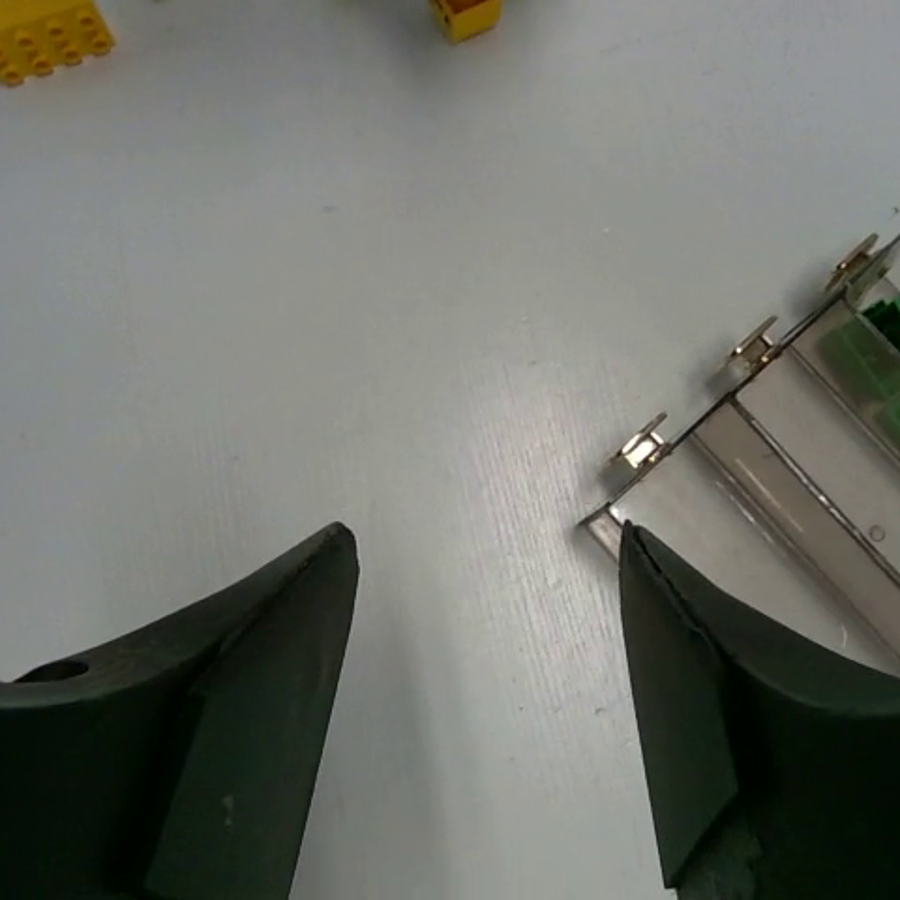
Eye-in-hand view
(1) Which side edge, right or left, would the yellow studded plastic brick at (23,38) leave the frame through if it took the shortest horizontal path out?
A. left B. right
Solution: A. left
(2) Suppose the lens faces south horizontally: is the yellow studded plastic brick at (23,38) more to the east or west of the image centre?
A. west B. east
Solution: B. east
